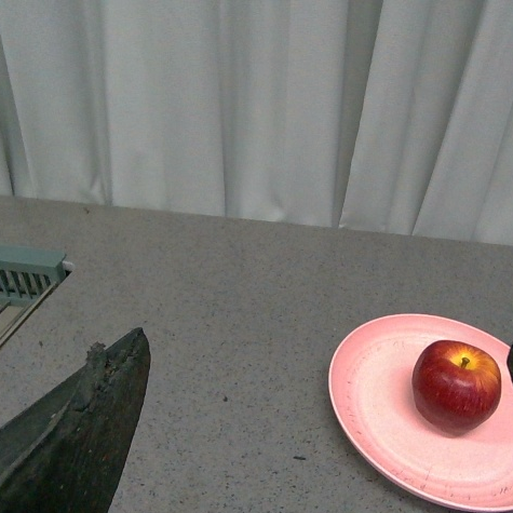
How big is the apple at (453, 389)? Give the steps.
Actual size ≈ 8.3 cm
Endpoints: (435, 427), (475, 347)
Apparent size = √((475 - 435)² + (427 - 347)²) = 89 px
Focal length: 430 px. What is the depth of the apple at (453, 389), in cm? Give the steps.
Distance from the camera = focal length · actual size / apparent size = 430 · 8.3 / 89 = 40.1 cm
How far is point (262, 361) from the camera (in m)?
0.479
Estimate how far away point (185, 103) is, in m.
0.659
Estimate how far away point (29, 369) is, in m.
0.453
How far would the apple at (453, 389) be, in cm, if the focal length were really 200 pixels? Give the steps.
Distance from the camera = focal length · actual size / apparent size = 200 · 8.3 / 89 = 18.7 cm
